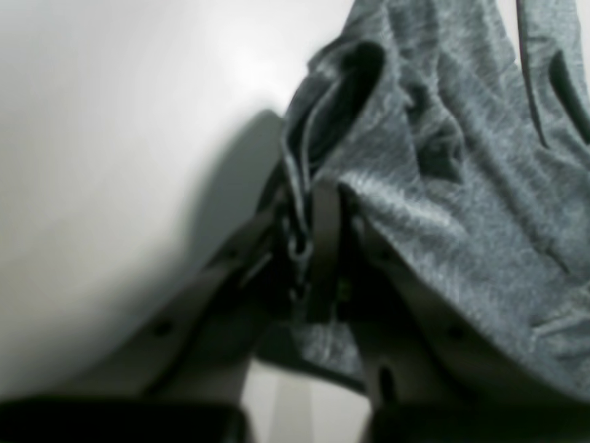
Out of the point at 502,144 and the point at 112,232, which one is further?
the point at 502,144

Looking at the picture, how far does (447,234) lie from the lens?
16.3 centimetres

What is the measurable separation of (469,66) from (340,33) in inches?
3.14

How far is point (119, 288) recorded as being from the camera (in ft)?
0.361

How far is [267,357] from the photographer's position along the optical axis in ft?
0.425

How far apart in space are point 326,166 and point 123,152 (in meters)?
0.067

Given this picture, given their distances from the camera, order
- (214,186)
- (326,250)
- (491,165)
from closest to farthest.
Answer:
(326,250), (214,186), (491,165)

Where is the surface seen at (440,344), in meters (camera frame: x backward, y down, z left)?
(-0.059, 0.022, -0.026)

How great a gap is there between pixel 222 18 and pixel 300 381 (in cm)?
14.7

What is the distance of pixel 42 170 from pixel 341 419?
0.151m

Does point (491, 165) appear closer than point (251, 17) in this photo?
No

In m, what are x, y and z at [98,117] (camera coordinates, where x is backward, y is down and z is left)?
(-0.107, -0.032, 0.061)

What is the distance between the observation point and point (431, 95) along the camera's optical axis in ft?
0.516

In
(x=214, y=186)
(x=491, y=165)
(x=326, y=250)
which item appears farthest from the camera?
(x=491, y=165)

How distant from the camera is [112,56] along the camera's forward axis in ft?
0.358

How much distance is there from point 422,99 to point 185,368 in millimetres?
152

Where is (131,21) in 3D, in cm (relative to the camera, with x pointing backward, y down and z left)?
(-11.2, -6.6, 5.3)

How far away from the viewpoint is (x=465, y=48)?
0.585 ft

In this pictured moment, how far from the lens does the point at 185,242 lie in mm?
120

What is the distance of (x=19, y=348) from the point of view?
98 mm

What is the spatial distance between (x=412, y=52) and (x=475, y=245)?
0.359ft

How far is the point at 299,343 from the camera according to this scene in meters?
0.132

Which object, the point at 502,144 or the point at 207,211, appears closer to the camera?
the point at 207,211
